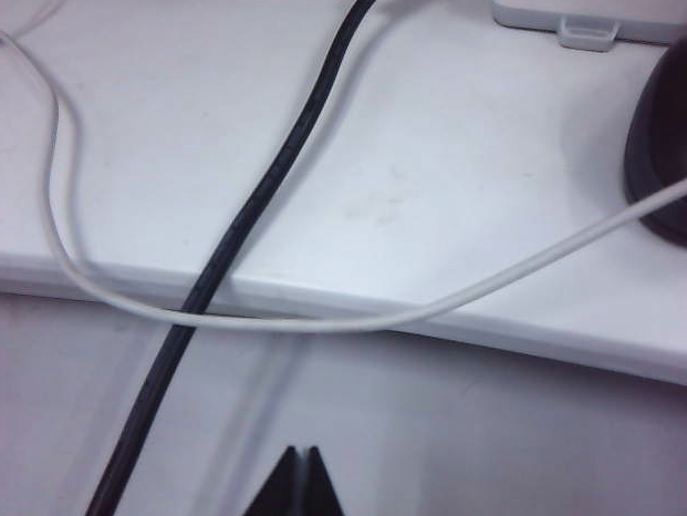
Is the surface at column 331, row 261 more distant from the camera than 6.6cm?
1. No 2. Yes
2

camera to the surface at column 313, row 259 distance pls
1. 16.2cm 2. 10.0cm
1

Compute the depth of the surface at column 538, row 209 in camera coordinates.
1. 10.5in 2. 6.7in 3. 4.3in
2

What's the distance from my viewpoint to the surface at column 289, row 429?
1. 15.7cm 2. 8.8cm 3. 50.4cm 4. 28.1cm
1

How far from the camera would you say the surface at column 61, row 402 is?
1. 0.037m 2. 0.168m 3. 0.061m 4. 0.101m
2

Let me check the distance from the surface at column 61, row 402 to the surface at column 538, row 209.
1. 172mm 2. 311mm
1

